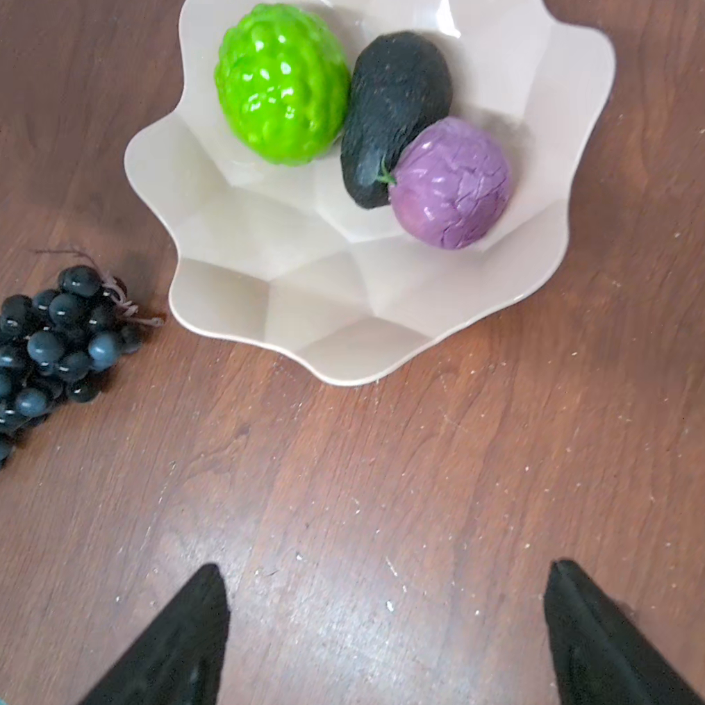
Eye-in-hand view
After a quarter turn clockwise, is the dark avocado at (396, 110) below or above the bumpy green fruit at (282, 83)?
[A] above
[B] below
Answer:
[B]
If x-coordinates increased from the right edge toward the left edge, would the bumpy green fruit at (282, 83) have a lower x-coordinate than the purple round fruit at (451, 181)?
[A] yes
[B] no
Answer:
[B]
